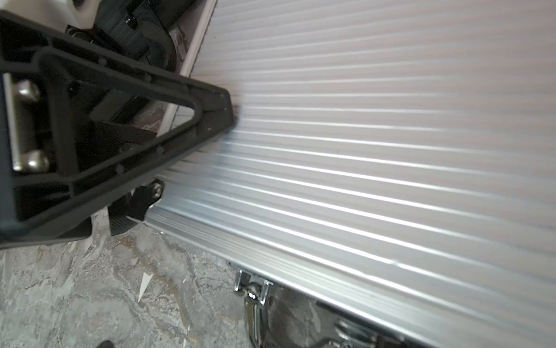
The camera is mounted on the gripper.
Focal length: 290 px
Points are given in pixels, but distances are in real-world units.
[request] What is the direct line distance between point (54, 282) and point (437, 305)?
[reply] 318 mm
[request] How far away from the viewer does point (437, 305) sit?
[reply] 71 mm
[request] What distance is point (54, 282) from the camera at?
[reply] 253 mm
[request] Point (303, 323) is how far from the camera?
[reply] 140 mm
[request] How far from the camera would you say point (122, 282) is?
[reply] 211 mm
